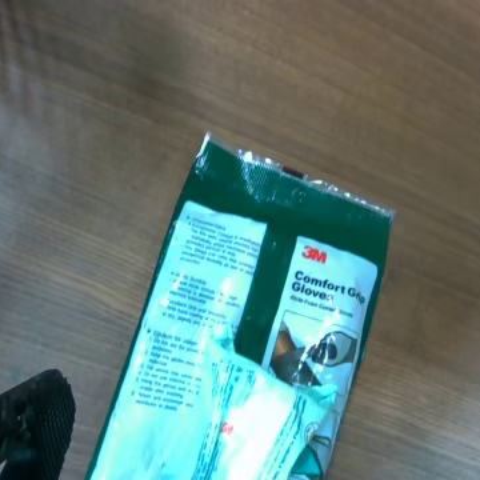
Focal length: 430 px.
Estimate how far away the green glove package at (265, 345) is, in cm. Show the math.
Physical span ≈ 12.7 cm
Opposite edges: (146, 306), (353, 374)
Apparent span = √((353 − 146)² + (374 − 306)²) = 218 px
Distance = focal length × physical span / apparent span = 430 × 12.7 / 218 = 25.1 cm
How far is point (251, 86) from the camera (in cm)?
29.8
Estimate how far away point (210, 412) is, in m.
0.230
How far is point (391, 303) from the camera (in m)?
0.293
